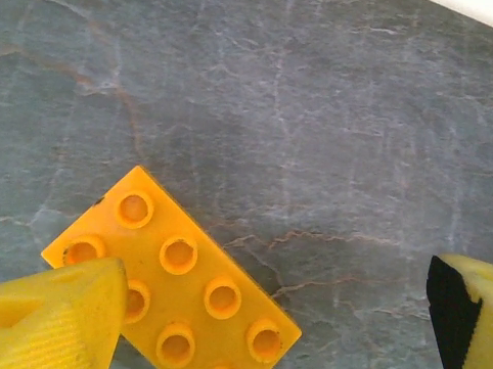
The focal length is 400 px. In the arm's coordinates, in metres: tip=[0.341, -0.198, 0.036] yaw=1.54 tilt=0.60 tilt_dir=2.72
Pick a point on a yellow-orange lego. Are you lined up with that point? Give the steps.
Yellow-orange lego: pixel (200, 317)
Spot straight below the gripper: (252, 256)
Gap right in the picture ≈ -0.016 m
Gap up in the picture ≈ -0.012 m
Picture right, in the arm's axes = (cos(yaw), sin(yaw)) = (cos(1.54), sin(1.54)) = (0.031, 1.000)
Picture up, in the arm's axes = (-sin(yaw), cos(yaw)) = (-1.000, 0.031)
Move = gap right × picture right + gap up × picture up = -0.016 × (0.031, 1.000) + (-0.012) × (-1.000, 0.031) = (0.012, -0.016) m
New position = tip + move = (0.341, -0.198) + (0.012, -0.016) = (0.353, -0.214) m
Length of the move = √(0.012² + (-0.016)²) = 0.02000 m
Lined up (within 0.02 m)? 0.02000 ≥ 0.02, so no
